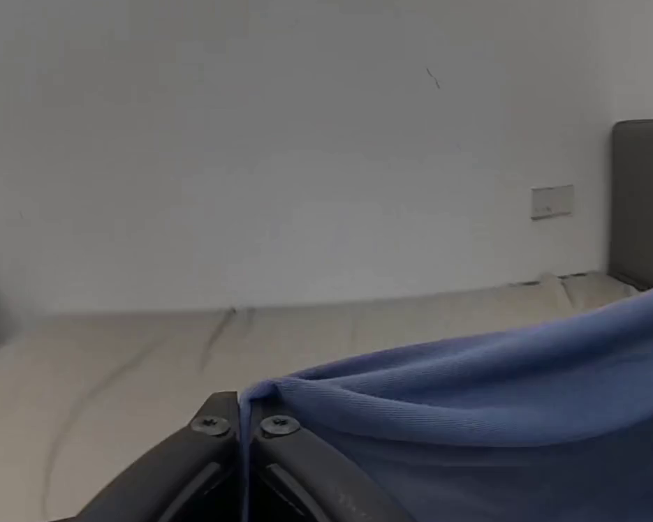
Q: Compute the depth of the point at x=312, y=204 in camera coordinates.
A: The point at x=312, y=204 sits about 111.9 centimeters away.
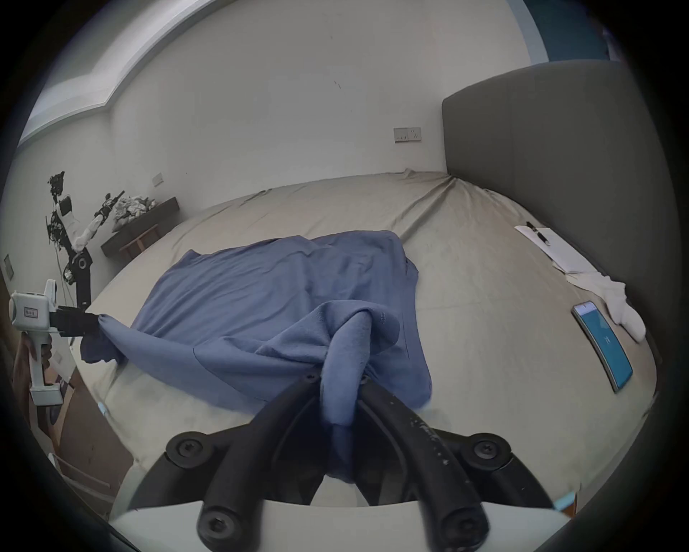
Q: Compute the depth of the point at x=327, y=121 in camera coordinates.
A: The point at x=327, y=121 sits about 104.4 centimeters away.
